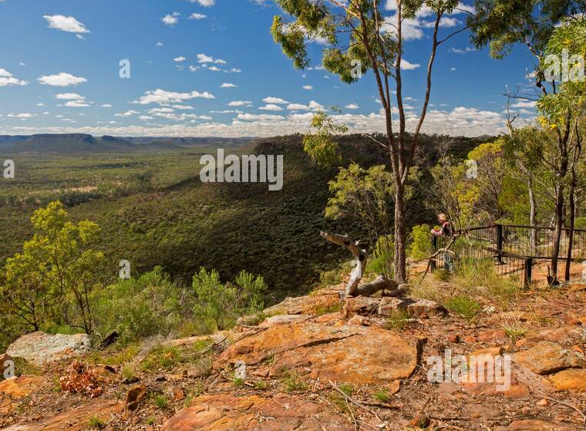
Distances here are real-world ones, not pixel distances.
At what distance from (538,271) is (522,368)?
815 centimetres

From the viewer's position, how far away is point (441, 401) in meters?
4.62

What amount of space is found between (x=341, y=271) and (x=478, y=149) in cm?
1086

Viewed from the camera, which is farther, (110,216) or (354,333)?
(110,216)

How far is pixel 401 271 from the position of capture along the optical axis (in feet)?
34.2

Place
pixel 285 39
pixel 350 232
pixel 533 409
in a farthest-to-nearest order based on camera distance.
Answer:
pixel 350 232, pixel 285 39, pixel 533 409

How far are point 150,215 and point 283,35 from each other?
65286mm

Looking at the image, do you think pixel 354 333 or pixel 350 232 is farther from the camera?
pixel 350 232

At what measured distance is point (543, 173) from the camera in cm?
1051

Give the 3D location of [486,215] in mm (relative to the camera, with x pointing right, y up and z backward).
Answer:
(10357, 41, -23298)

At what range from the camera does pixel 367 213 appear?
24267 millimetres

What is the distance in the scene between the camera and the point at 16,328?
2164 cm

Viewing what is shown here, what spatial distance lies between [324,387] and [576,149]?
858cm

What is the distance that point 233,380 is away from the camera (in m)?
5.28

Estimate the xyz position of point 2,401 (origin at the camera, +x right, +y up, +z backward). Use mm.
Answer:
(-4225, -2698, -5264)

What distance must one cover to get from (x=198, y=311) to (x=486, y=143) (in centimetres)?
1952

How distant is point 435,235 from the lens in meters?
12.4

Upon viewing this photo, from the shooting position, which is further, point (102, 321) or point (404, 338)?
point (102, 321)

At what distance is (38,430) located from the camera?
4351mm

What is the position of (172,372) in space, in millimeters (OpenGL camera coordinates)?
(-1921, -2440, -6016)

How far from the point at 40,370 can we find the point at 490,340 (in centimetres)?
748

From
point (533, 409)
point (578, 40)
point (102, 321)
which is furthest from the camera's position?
point (102, 321)

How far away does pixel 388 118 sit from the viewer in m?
9.50
